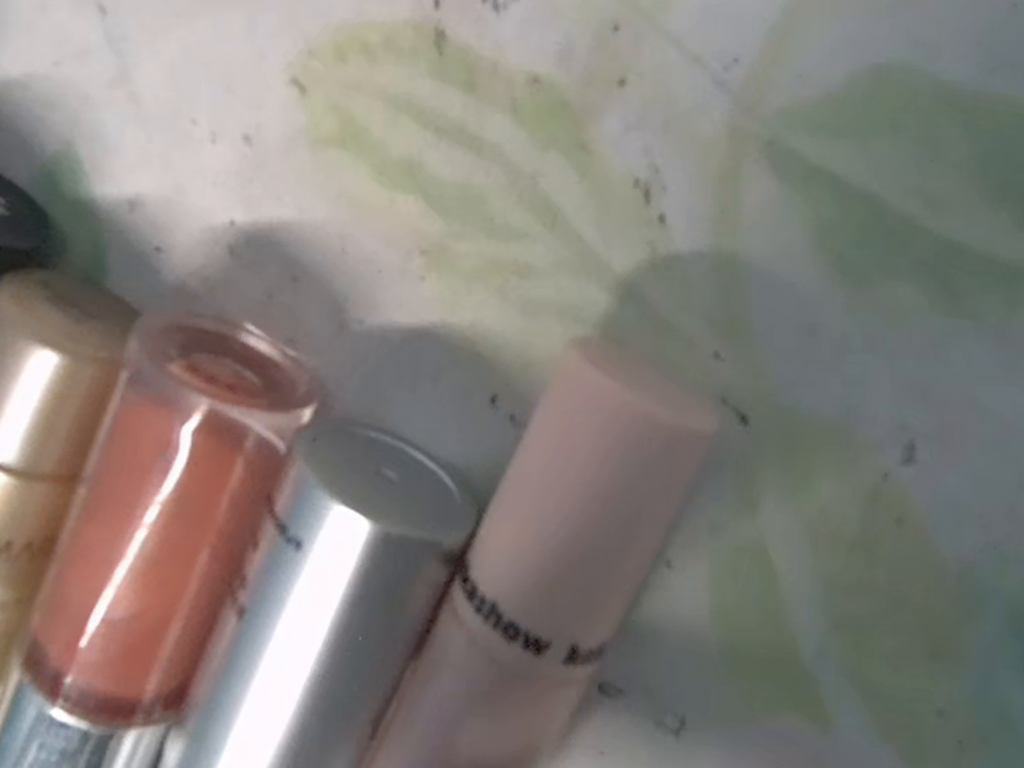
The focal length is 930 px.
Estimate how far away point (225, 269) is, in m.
0.121
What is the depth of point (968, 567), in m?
0.104
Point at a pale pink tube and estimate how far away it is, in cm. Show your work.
Position in the image: (539, 622)
Endpoints: (409, 667), (561, 742)
Apparent size = √((561 − 409)² + (742 − 667)²) = 169 px
True size ≈ 1.9 cm
Distance from the camera = focal length × true size / apparent size = 930 × 1.9 / 169 = 10.5 cm
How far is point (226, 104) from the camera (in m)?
0.117
